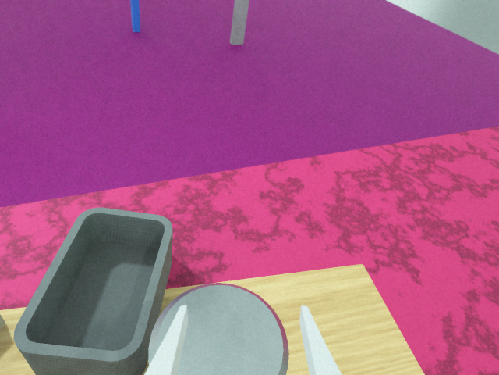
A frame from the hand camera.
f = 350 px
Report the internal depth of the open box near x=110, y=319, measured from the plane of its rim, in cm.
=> 4
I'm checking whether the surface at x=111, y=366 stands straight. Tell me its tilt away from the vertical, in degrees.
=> 0
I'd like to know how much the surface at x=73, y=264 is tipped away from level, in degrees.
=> 90
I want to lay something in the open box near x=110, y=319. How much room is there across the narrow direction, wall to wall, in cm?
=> 7
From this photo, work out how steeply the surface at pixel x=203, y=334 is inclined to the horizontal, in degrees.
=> 0
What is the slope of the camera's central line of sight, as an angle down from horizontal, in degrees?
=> 41
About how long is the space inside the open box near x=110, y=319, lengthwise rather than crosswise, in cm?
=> 12
